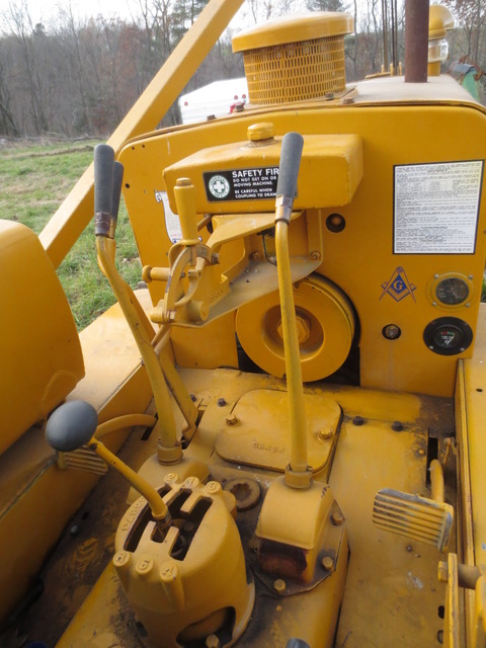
- What's the grasp width for the gauge dial at 448,335?
- 5.6 cm
- Which is at less depth: the gauge dial at 448,335 or the hydraulic lever at 288,309?
- the hydraulic lever
- What's the overall length of the hydraulic lever at 288,309?
- 39.9 cm
- Find the depth of the black lever grip at 103,187.
- 88.6 cm
- Could you tell me how long the air cleaner cap at 294,30 is in the real world?
- 17.8 cm
